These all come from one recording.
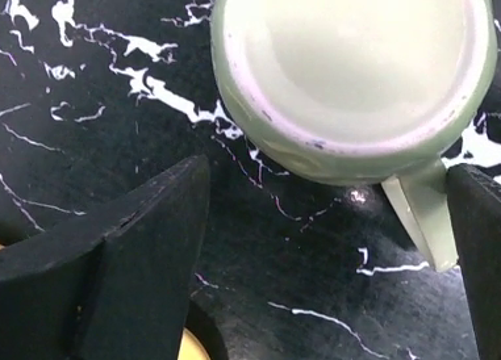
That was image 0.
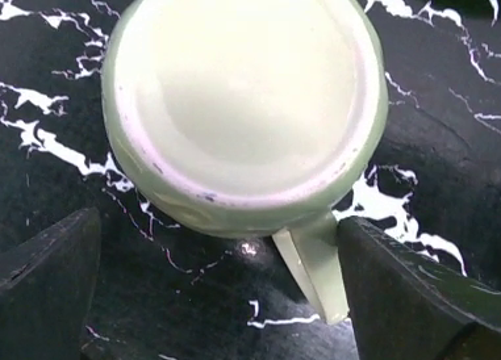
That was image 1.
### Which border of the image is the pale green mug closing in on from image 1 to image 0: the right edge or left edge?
right edge

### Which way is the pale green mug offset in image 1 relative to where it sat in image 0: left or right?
left

